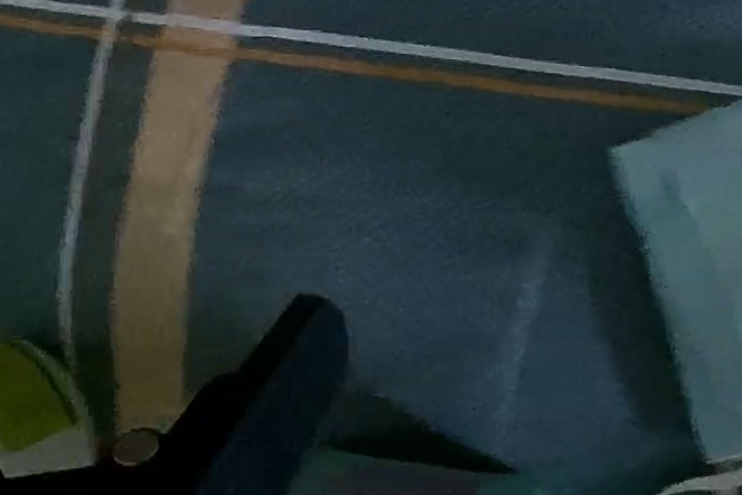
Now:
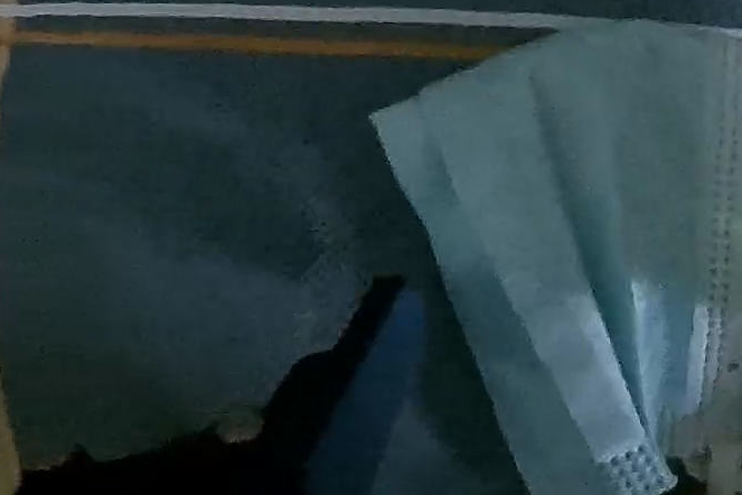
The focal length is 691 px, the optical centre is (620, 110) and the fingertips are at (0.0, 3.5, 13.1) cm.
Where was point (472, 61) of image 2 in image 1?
[684, 113]
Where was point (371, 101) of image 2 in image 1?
[594, 138]
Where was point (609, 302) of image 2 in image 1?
out of view
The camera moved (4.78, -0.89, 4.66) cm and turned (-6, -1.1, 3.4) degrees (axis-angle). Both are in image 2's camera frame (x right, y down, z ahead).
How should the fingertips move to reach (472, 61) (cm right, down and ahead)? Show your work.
Match in image 1: (684, 113)
Lens distortion: small
Corrected for the turn = (684, 113) rotated by (6, 1.1, -3.4) degrees = (696, 36)
Parallax in x = 696 - 472 = 224 px
Pixels from centre = 696 - 620 = 76 px
Depth = (focal length * move right - pixels from centre * move ahead) / parallax = (691 * 4.78 - 76 * 4.66) / 224 = (3302.98 - 354.16) / 224 = 2948.82 / 224 = 13.2 cm
Right of the camera = (x - centre x) * depth / focal length = (472 - 620) * 13.2 / 691 = -2.8 cm
Down from the camera = (y - centre y) * depth / focal length = (61 - 110) * 13.2 / 691 = -0.9 cm
From the fingertips = (right, down, depth) - fingertips = (-2.8, -0.9, 13.2) - (0.0, 3.5, 13.1) = (-2.8, -4.4, 0.1) cm
Between the fingers? no
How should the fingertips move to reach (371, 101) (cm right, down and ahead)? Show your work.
Match in image 1: (594, 138)
Lens distortion: small
Corrected for the turn = (594, 138) rotated by (6, 1.1, -3.4) degrees = (607, 67)
Parallax in x = 607 - 371 = 236 px
Pixels from centre = 607 - 620 = -13 px
Depth = (focal length * move right - pixels from centre * move ahead) / parallax = (691 * 4.78 - (-13) * 4.66) / 236 = (3302.98 - (-60.58)) / 236 = 3363.56 / 236 = 14.3 cm
Right of the camera ~ -5.4 cm
Down from the camera ~ -0.2 cm
From the fingertips = (right, down, depth) - fingertips = (-5.4, -0.2, 14.3) - (0.0, 3.5, 13.1) = (-5.4, -3.7, 1.2) cm
Between the fingers? no
